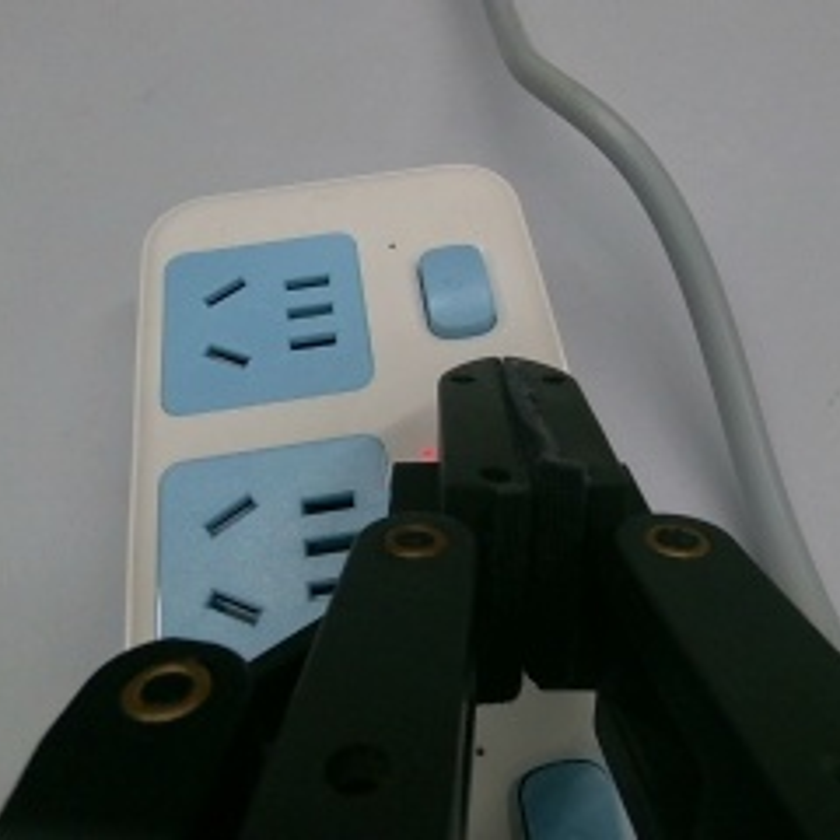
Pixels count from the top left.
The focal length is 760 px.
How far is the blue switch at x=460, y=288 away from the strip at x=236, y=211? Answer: 47 mm
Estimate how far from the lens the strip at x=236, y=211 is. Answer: 141 mm
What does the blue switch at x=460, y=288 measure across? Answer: 11 mm
